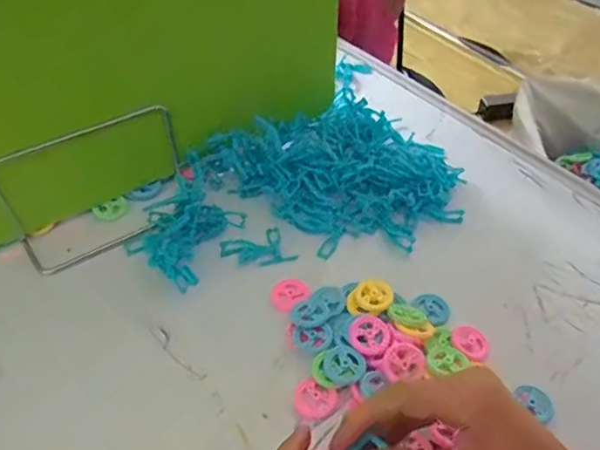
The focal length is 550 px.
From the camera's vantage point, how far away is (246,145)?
1.708 feet

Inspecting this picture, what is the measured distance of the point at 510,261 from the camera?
1.531 ft

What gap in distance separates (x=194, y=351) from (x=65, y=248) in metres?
0.160

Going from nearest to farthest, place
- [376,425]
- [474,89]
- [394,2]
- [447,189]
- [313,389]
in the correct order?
[376,425] → [313,389] → [447,189] → [394,2] → [474,89]

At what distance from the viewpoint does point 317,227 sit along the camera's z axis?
491 mm

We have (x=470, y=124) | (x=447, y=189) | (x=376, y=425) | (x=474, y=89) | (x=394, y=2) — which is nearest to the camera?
(x=376, y=425)

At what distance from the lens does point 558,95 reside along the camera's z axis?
29.13 inches

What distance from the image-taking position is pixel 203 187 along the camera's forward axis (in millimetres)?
513

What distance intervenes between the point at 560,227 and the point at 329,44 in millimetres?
294

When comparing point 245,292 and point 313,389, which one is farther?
point 245,292

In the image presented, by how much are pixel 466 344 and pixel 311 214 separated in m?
0.179

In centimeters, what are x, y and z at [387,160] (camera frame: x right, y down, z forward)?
(8.4, -6.2, 51.8)

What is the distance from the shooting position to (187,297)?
0.433m

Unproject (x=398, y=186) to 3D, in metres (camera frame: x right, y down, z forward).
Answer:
(0.091, -0.036, 0.500)

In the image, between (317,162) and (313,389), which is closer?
(313,389)

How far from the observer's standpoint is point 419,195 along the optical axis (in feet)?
1.624

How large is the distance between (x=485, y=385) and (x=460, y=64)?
4.941 feet

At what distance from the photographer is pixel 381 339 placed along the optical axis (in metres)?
0.389

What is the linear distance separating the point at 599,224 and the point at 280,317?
31.7 cm

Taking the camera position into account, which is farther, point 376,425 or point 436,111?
point 436,111

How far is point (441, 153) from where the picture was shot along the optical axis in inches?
22.59

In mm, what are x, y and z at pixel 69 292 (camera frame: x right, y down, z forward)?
(-188, 55, 460)

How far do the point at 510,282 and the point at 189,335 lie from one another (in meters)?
0.264
